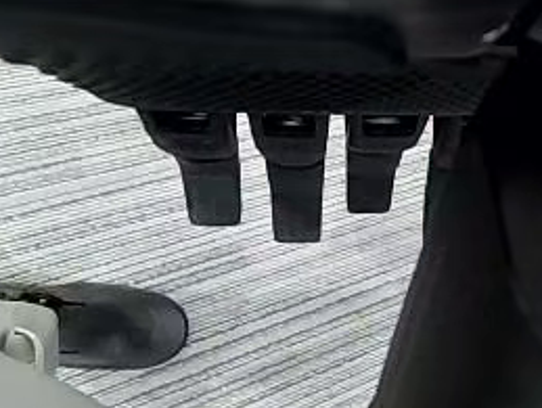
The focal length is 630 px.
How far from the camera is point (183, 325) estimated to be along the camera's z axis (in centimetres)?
59.0

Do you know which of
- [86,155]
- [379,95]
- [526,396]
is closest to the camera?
[526,396]

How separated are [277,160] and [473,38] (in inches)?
3.46

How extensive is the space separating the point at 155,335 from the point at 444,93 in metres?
0.519

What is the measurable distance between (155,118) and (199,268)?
0.496 meters

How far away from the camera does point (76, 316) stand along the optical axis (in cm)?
55.7

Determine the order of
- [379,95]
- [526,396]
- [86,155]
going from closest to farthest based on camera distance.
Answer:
[526,396] < [379,95] < [86,155]

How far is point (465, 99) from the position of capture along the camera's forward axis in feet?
0.278

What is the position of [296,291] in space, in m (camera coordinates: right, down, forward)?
(0.026, 0.087, 0.633)

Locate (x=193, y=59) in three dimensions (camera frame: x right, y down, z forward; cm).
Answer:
(-0.9, -1.7, 7.6)

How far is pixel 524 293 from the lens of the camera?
6.0 centimetres

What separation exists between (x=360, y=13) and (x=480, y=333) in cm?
3.6

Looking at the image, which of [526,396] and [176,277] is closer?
[526,396]

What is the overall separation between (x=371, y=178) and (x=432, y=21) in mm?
90

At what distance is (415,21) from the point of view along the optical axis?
0.062 m

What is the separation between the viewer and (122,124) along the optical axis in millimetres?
595

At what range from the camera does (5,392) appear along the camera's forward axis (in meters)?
0.150

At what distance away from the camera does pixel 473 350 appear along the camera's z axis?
67 mm

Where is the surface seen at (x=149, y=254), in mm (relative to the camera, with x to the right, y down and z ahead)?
(-107, 45, 602)

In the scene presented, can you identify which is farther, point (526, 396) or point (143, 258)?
point (143, 258)

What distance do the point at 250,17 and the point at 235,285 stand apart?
1.857 ft

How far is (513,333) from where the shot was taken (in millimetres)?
62

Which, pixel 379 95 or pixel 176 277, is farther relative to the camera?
pixel 176 277
